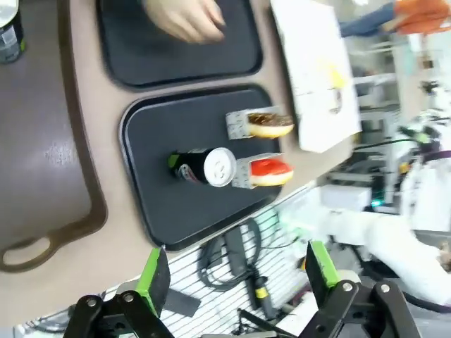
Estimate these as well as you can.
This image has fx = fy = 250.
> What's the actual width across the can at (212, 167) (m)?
about 0.045m
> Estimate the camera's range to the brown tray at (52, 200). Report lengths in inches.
about 11.8in
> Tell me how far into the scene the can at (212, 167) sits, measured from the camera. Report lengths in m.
about 0.333m
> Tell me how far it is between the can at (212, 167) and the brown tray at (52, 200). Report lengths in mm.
about 235mm
